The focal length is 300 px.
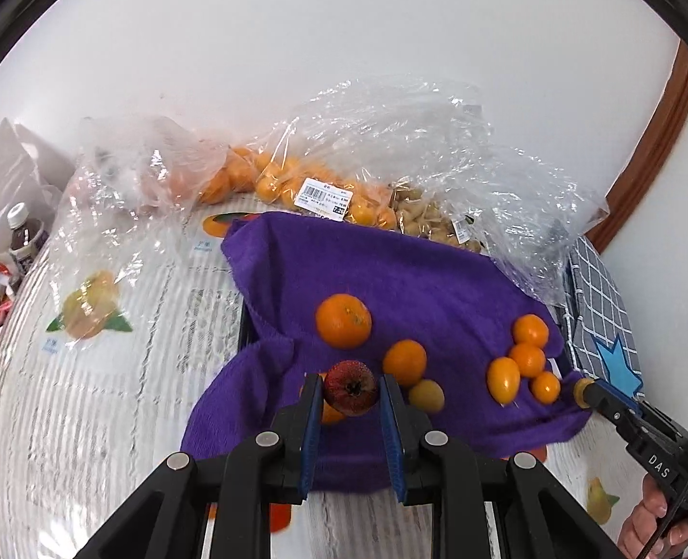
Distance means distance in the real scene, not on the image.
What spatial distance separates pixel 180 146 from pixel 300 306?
7.88 inches

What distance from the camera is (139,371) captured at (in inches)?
6.36

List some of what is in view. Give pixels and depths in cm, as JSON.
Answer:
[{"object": "tabletop", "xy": [114, 406], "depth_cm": 13.8}]

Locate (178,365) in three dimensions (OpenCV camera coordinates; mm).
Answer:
(-116, 57, 176)

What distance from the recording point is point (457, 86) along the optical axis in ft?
1.090

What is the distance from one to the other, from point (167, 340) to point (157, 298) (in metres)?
0.041

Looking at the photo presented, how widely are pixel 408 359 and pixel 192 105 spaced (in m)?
0.398

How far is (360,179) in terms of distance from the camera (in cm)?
33.5

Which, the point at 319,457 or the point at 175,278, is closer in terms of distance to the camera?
the point at 319,457

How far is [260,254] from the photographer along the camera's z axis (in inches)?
8.54

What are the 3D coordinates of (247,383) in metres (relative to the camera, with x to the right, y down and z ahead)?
(-0.054, 0.057, 0.151)

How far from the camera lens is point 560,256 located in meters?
0.326

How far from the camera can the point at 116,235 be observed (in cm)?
19.2

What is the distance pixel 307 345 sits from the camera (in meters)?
0.213

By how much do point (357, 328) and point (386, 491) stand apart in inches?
4.60

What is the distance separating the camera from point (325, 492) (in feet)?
0.486

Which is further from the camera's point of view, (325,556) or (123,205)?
(123,205)
